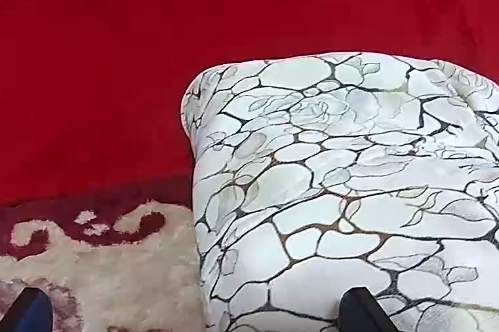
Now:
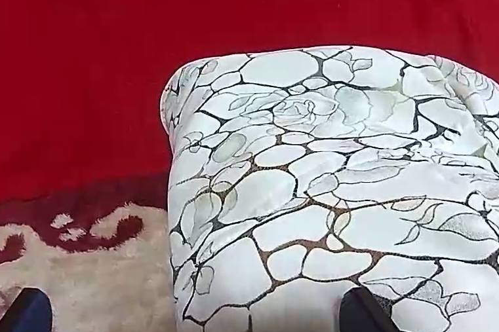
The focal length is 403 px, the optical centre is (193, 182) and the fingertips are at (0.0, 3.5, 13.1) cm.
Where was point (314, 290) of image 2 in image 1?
[327, 267]
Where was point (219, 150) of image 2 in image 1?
[241, 147]
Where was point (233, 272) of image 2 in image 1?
[255, 253]
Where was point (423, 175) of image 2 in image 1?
[426, 169]
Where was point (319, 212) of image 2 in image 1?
[332, 200]
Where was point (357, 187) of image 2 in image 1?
[366, 179]
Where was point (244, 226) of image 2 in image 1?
[265, 214]
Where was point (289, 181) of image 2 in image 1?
[306, 174]
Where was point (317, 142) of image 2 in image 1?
[330, 140]
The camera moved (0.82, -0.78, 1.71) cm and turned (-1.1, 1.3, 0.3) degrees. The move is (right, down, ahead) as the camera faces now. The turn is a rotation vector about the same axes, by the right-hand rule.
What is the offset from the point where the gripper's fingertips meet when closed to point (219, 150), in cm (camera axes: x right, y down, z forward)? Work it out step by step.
Same point in image 1: (241, 147)
Lens distortion: small
With the camera's turn undone = (241, 147) rotated by (1.1, -1.3, -0.3) degrees = (232, 139)
Parallax in x = 232 − 219 = 13 px
Pixels from centre = 232 − 193 = 39 px
Depth = (focal length × move right − pixels from centre × move ahead) / parallax = (403 × 0.82 − 39 × 1.71) / 13 = (330.46 − 66.69) / 13 = 263.77 / 13 = 20.3 cm
Right of the camera = (x − centre x) × depth / focal length = (219 − 193) × 20.3 / 403 = 1.3 cm
Down from the camera = (y − centre y) × depth / focal length = (150 − 182) × 20.3 / 403 = -1.6 cm
Offset = (right, down, depth) − fingertips = (1.3, -1.6, 20.3) − (0.0, 3.5, 13.1) = (1.3, -5.1, 7.2) cm
Would closing now pinch that exact spot? no
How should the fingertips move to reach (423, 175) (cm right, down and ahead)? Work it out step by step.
Same point in image 1: (426, 169)
Lens distortion: too large to triangulate
Depth by eye ≈ 13.9 cm
Right of the camera ≈ 9.0 cm
Down from the camera ≈ -0.3 cm
Offset = (right, down, depth) − fingertips = (9.0, -0.3, 13.9) − (0.0, 3.5, 13.1) = (9.0, -3.8, 0.8) cm
Would closing now pinch that exact spot? no
